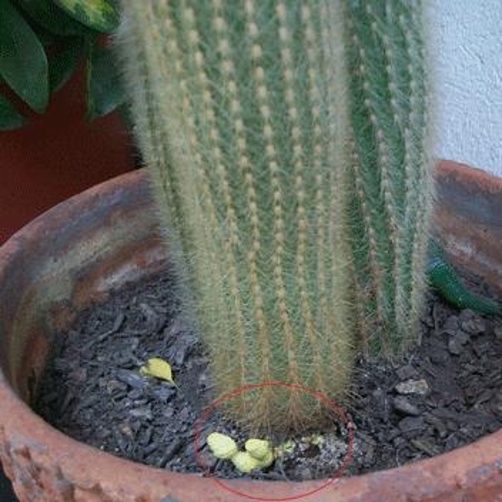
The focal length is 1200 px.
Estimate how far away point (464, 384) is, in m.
0.548
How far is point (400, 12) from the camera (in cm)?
47.1
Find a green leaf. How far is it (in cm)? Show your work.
Position in the image: (103, 82)
Edge pixels: (100, 44), (104, 114)
Size in the image = sqrt((104 - 100)**2 + (114 - 44)**2) = 70 px
True size ~ 4.0 cm
Depth = focal length * true size / size in the image = 1200 * 4.0 / 70 = 68.6 cm
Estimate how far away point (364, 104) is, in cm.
48.7
